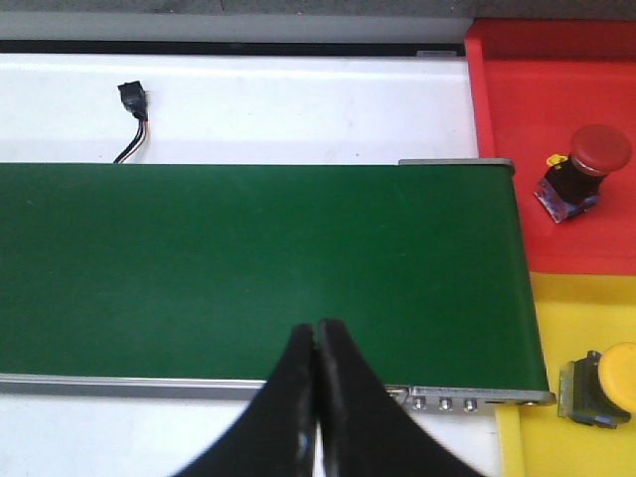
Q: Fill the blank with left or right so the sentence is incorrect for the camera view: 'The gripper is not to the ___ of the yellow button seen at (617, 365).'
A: left
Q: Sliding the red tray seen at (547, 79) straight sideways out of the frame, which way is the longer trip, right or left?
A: left
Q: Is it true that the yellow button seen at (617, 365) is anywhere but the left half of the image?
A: yes
